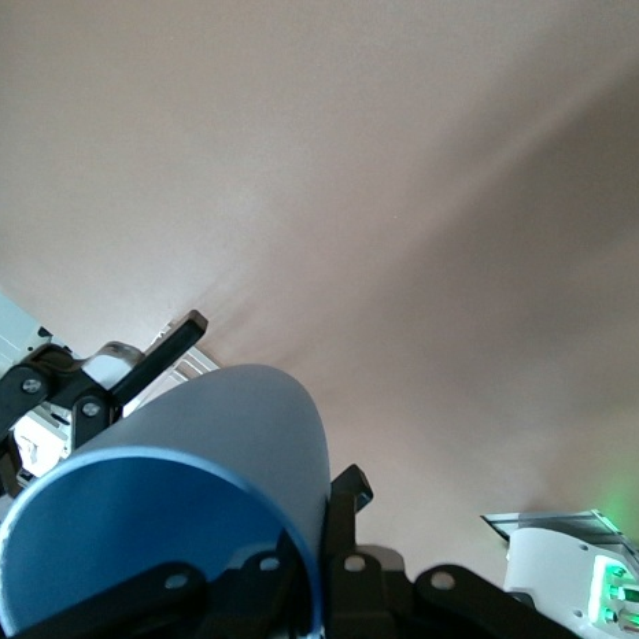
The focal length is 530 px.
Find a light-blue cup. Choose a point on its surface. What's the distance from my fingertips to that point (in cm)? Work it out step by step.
Where the fingertips would meet: pixel (327, 524), depth: about 16.4 cm
Light-blue cup: pixel (214, 469), depth: about 11.9 cm
Forward = object depth - fingertip depth = 11.9 - 16.4 = -4.5 cm
Right of the fingertips: about -2.3 cm
Down from the fingertips: about -2.9 cm
Distance = sqrt(forward^2 + right^2 + down^2) = sqrt((-4.5)^2 + (-2.3)^2 + (-2.9)^2) = 5.8 cm
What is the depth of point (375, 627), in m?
0.090
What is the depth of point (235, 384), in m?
0.178
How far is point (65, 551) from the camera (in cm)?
15.0
